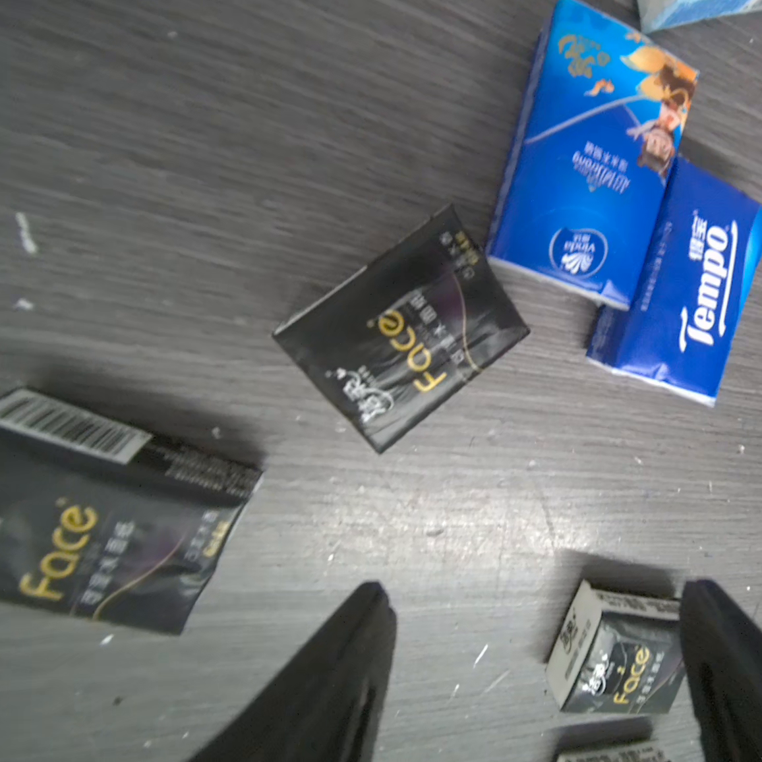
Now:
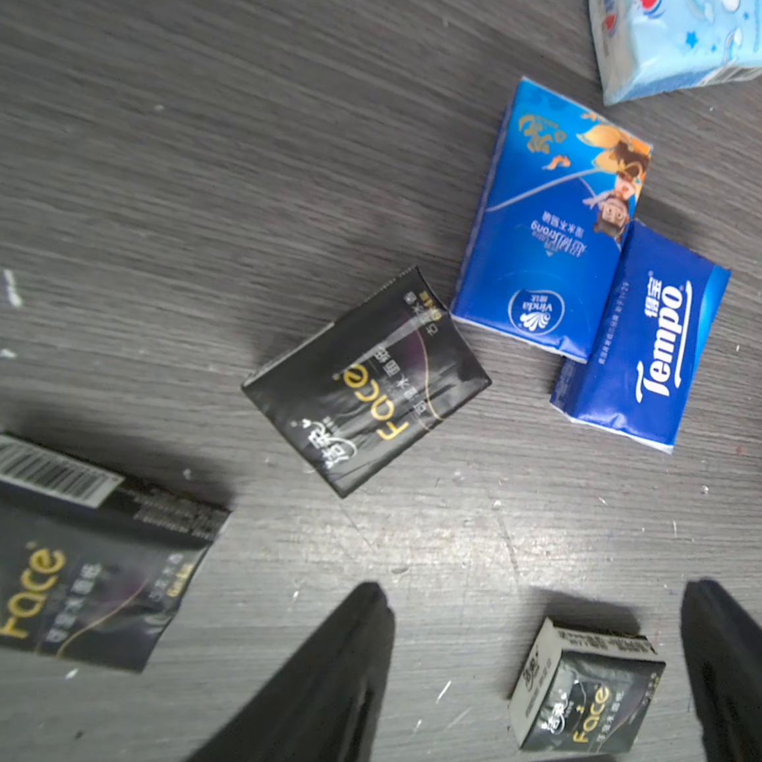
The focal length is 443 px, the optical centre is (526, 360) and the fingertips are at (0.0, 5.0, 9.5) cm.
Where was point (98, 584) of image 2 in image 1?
[132, 543]
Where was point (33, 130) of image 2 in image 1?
[39, 58]
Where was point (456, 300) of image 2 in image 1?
[493, 242]
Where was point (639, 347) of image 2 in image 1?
[684, 292]
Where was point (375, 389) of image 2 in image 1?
[411, 337]
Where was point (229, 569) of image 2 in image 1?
[262, 532]
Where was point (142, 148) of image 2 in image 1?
[156, 79]
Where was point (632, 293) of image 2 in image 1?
[676, 234]
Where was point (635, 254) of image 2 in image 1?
[679, 193]
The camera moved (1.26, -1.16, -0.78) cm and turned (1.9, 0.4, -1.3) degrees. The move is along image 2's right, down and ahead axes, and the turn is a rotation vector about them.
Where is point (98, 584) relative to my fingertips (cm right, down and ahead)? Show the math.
Match in image 1: (132, 543)
Lens distortion: small, but non-square pixels can throw off triangulation
Estimated depth ≈ 12.5 cm
Right of the camera ≈ -12.1 cm
Down from the camera ≈ 5.9 cm
From the fingertips = (right, down, depth) - fingertips = (-12.1, 5.9, 12.5) - (0.0, 5.0, 9.5) = (-12.1, 0.9, 3.0) cm
If I closed now, would that point be between the fingertips? no
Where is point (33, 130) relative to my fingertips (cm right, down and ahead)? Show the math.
Match in image 1: (39, 58)
Lens distortion: small
Corrected for the turn = (39, 58) rotated by (-1.9, -0.4, 1.3) degrees = (50, 66)
Parallax in y = 66 - 130 = -64 px
Pixels from centre = 66 - 360 = -294 px
Depth = (focal length × move down - pixels from centre × move ahead) / parallax = (443 × (-1.16) - (-294) × (-0.78)) / (-64) = (-513.88 - 229.32) / (-64) = -743.2 / (-64) = 11.6 cm
Right of the camera ≈ -13.0 cm
Down from the camera ≈ -5.6 cm
From the fingertips = (right, down, depth) - fingertips = (-13.0, -5.6, 11.6) - (0.0, 5.0, 9.5) = (-13.0, -10.6, 2.1) cm
If I closed now, would that point be between the fingertips? no
